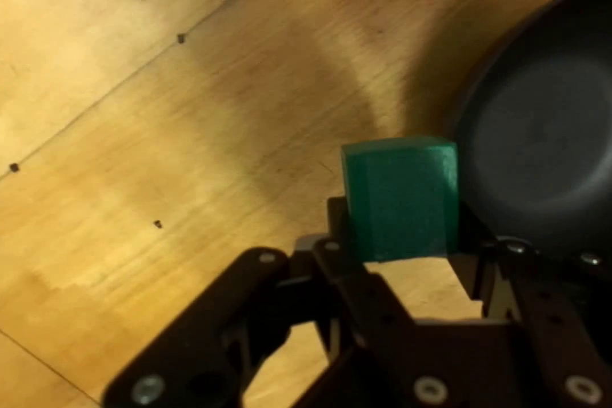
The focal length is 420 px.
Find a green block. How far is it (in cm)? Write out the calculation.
Location: (402, 200)
Endpoints: (347, 203), (458, 194)
Span in the image = √((458 - 347)² + (203 - 194)²) = 111 px
Real span ≈ 3.8 cm
Distance from the camera = focal length × real span / span in the image = 420 × 3.8 / 111 = 14.4 cm
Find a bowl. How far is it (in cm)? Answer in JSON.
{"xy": [563, 132], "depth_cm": 23.4}
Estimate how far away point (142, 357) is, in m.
0.08
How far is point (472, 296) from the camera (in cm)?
14.1
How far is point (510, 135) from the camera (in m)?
0.23
